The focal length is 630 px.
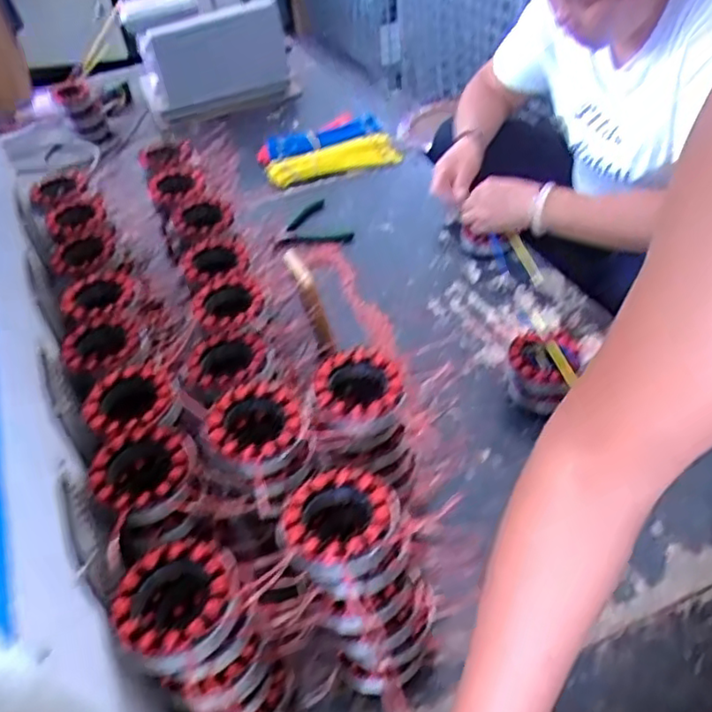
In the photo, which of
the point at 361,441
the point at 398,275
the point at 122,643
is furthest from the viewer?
the point at 398,275

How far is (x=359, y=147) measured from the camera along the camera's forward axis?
3.910 ft

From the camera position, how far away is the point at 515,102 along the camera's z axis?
1149 millimetres

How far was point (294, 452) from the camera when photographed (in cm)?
53.5

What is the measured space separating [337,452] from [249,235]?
0.35 meters

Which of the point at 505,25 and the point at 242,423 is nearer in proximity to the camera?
the point at 242,423

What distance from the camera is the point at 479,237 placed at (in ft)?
3.14

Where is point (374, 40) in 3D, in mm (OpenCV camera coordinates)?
(65, -1139, 2267)

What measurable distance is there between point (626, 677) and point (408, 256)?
648mm

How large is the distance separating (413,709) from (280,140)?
3.251ft

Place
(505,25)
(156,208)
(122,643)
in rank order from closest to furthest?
1. (122,643)
2. (156,208)
3. (505,25)

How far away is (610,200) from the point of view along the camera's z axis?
2.940 ft

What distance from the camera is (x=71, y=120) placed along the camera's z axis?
1284 millimetres

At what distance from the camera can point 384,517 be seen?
1.524 feet

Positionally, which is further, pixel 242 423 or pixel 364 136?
pixel 364 136

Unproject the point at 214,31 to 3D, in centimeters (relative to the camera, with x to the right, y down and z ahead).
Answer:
(-28.5, -65.3, 126.5)

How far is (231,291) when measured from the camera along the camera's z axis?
69.9 cm

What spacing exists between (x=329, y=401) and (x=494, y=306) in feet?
1.35

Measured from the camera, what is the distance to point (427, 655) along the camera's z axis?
1.779ft

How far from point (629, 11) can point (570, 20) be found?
0.07 meters

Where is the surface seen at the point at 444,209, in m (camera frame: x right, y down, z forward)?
(0.144, -0.237, 1.020)

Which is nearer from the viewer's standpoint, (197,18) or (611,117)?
(611,117)

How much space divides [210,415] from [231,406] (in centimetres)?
2.0
